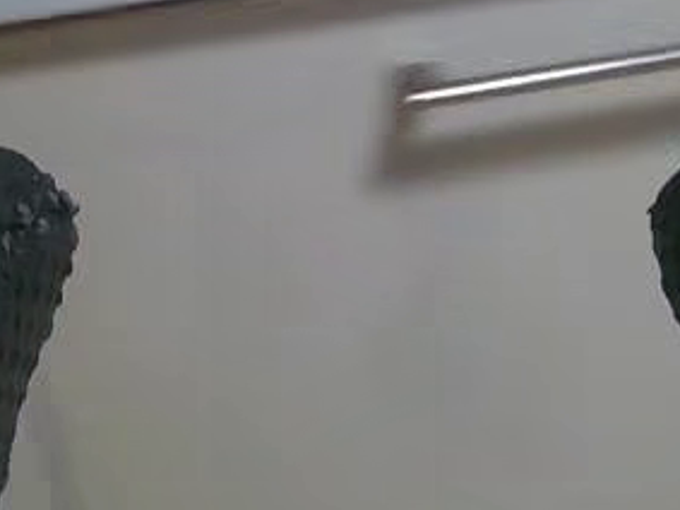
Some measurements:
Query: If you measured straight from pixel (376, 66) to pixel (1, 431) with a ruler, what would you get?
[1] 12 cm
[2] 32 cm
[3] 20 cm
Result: [2]
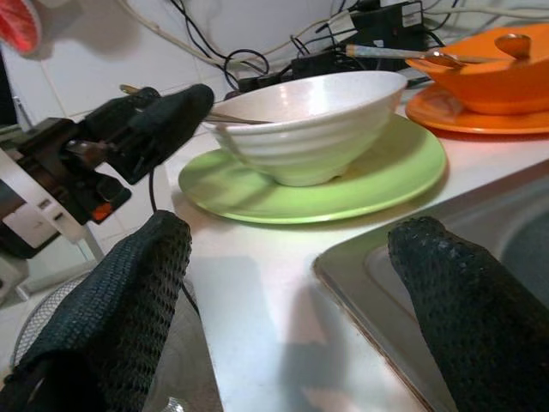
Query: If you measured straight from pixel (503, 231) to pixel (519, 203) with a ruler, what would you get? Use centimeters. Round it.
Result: 3 cm
